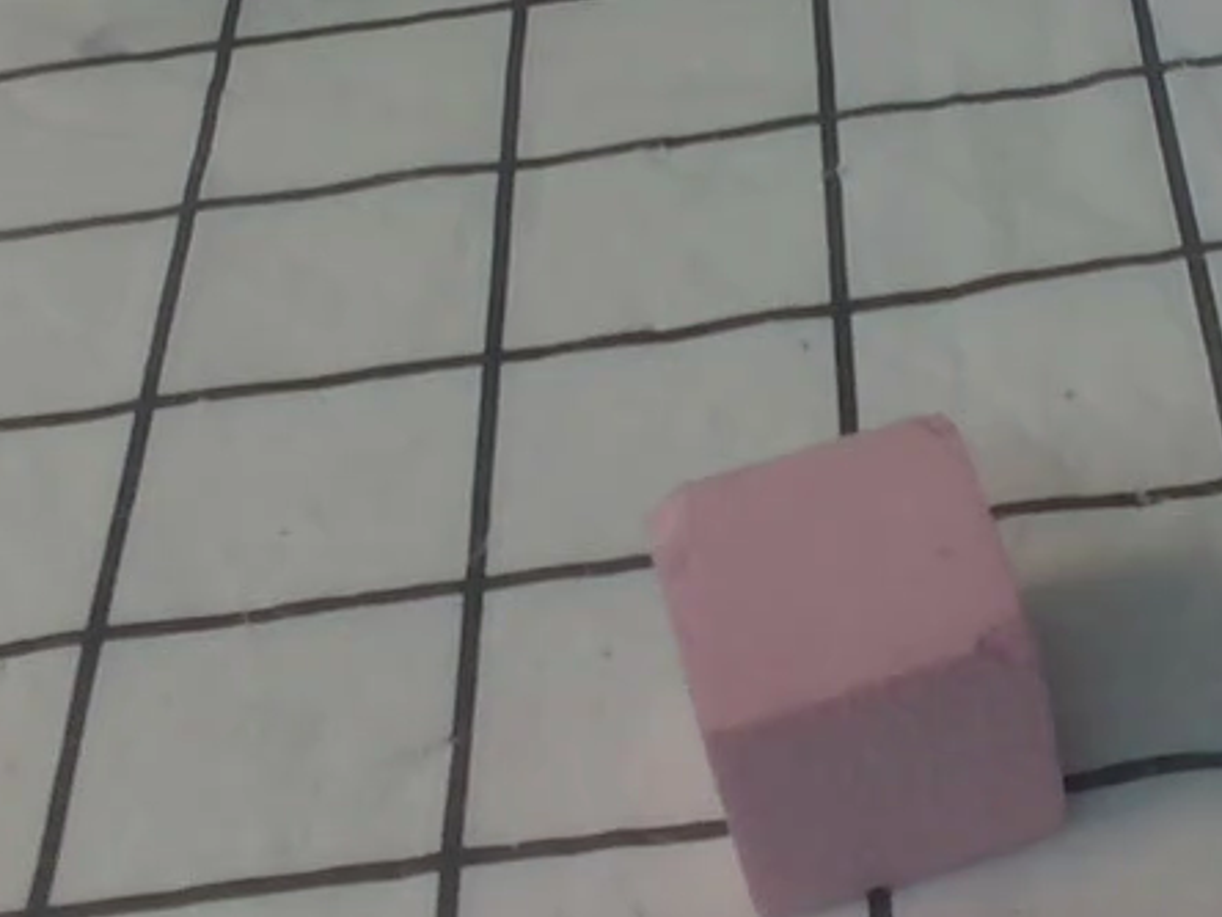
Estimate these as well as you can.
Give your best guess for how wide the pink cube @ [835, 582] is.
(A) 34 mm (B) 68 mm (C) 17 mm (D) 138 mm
A
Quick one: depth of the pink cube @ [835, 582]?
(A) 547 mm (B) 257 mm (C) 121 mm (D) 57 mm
B
